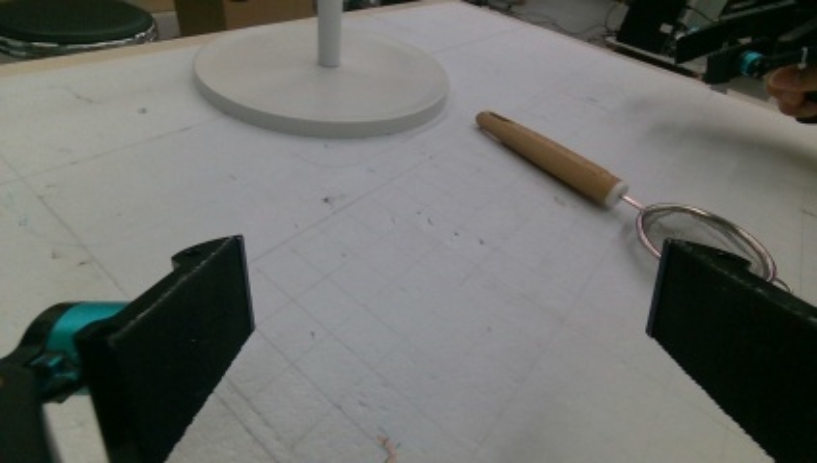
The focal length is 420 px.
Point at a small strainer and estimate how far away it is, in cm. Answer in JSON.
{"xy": [685, 222], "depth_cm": 27.9}
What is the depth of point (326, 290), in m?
0.190
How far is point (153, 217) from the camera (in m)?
0.209
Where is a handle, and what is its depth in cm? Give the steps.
Pixel: (594, 182)
Edge pixels: (542, 168), (558, 142)
Size in pixels = √((558 - 542)² + (168 - 142)²) = 31 px
Physical size ≈ 2.1 cm
Depth = focal length × physical size / size in pixels = 420 × 2.1 / 31 = 28.5 cm
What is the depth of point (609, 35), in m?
2.952
